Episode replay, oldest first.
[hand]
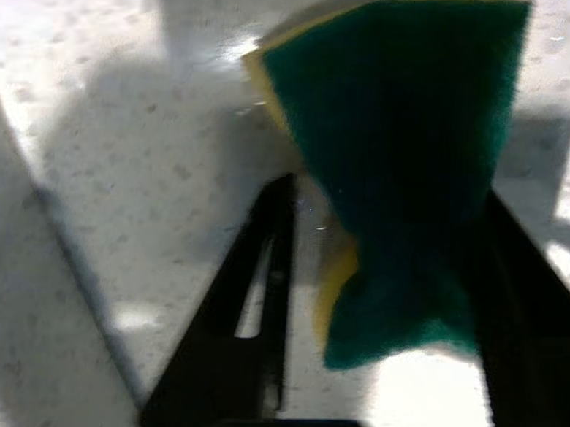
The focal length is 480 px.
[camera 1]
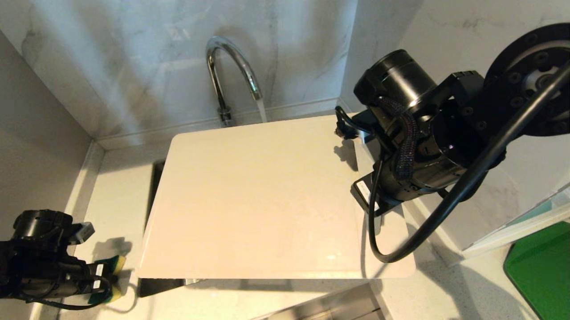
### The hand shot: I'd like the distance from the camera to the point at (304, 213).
About 5.7 inches.

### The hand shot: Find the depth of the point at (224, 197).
The point at (224, 197) sits about 5.5 inches away.

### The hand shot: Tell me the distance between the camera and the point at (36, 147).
It's roughly 5.5 inches from the lens.

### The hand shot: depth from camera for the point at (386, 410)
It's 7.0 inches away.

